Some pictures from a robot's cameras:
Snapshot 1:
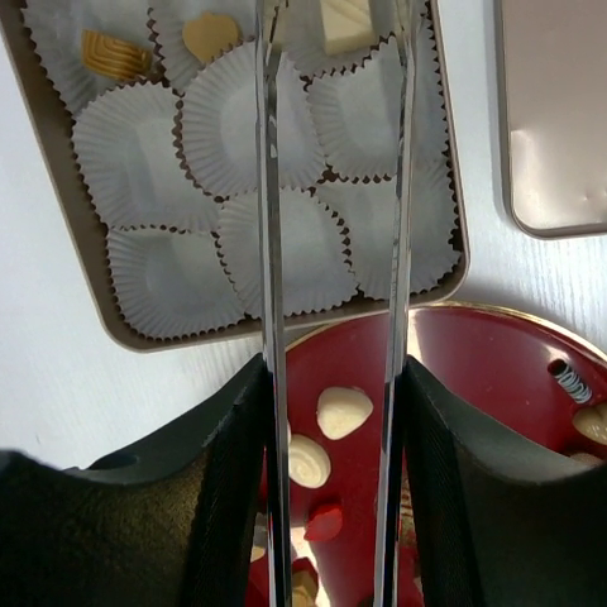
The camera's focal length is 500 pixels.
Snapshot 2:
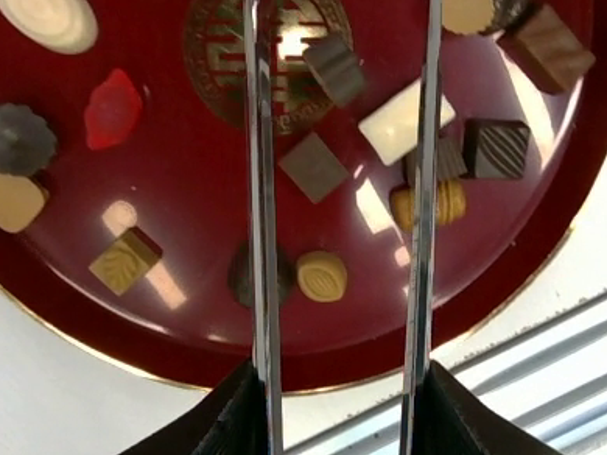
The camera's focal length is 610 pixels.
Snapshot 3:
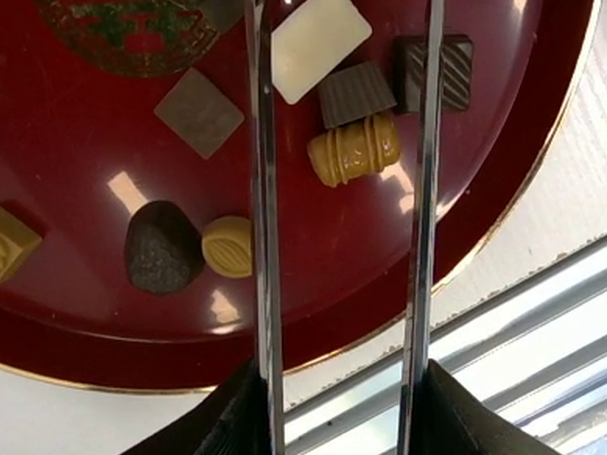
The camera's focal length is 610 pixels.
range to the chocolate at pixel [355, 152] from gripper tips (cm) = 9.7
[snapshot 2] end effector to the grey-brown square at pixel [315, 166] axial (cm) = 12.6
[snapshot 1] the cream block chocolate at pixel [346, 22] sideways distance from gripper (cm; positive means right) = 0.6
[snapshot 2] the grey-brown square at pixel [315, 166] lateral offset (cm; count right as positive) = -1.1
